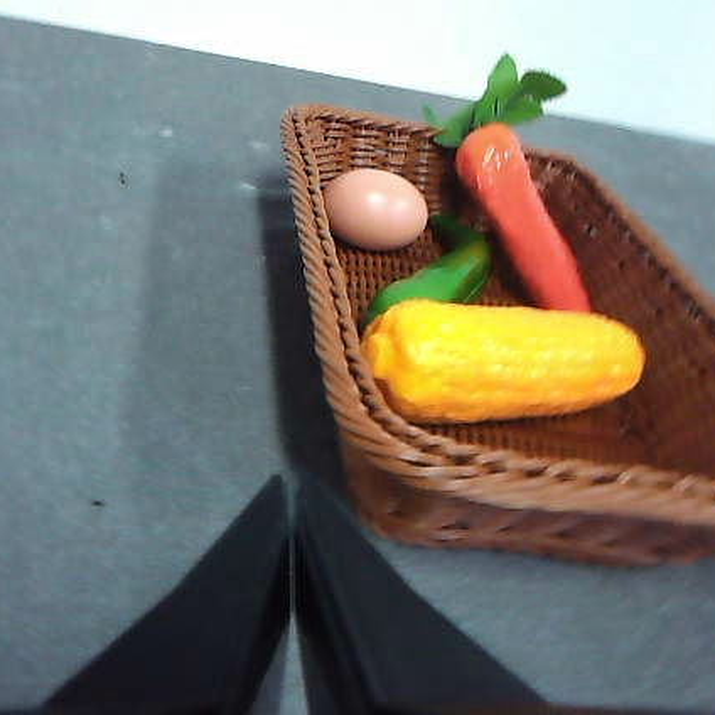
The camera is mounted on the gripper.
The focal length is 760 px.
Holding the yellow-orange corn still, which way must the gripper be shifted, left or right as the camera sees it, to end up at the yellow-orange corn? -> right
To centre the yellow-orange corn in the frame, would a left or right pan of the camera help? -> right
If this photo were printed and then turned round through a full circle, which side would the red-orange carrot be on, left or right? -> right
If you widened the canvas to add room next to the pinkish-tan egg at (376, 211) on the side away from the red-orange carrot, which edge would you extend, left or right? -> left
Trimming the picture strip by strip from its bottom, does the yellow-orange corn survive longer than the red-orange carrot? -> no
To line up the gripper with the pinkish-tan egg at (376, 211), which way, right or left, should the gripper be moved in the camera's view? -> right
